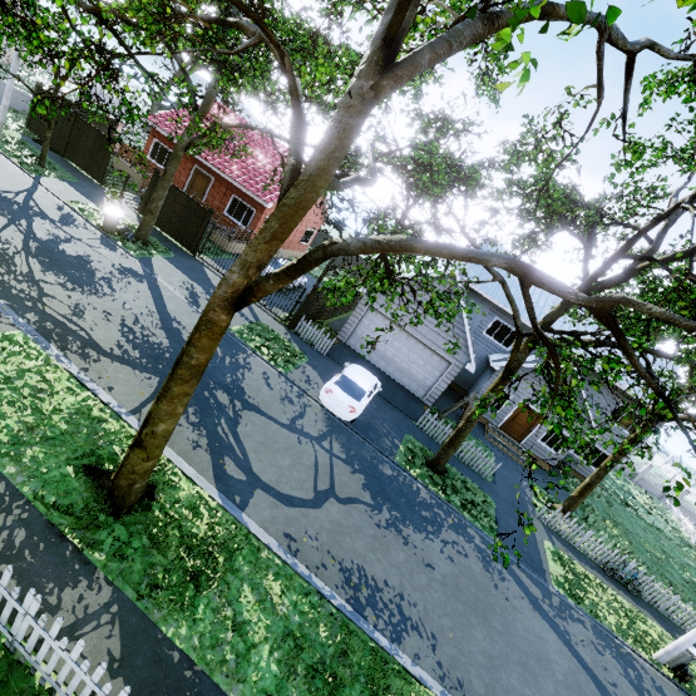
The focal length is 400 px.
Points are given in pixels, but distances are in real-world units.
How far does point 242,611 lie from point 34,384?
21.5 ft

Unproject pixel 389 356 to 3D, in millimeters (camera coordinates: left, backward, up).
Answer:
(-2090, -20808, -467)

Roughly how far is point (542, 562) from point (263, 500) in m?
11.6

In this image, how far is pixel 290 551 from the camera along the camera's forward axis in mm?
8940

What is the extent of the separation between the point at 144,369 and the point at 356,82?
938 cm

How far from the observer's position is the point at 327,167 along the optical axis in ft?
17.0

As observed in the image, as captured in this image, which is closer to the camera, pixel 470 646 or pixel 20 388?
pixel 20 388

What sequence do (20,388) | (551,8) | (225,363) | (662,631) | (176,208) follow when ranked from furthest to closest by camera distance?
(176,208) > (662,631) > (225,363) > (20,388) > (551,8)

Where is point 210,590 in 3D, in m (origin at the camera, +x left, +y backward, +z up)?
(2.49, -7.03, -4.37)

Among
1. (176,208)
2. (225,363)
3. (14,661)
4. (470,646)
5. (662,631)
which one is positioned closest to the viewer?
(14,661)

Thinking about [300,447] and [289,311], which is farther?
[289,311]

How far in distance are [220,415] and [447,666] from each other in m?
8.17

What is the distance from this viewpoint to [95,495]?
23.7ft

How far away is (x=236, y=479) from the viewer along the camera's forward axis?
9.74 m

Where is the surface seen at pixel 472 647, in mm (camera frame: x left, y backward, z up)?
(-2971, -9709, -7225)

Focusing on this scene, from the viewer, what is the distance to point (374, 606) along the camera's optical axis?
29.6 ft

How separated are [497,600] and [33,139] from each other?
30.8 metres

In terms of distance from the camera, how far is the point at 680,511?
33620mm

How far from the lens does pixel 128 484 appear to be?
7.17 meters

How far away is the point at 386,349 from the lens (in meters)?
20.8

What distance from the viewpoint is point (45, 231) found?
47.2ft

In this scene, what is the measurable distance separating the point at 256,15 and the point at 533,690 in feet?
48.0
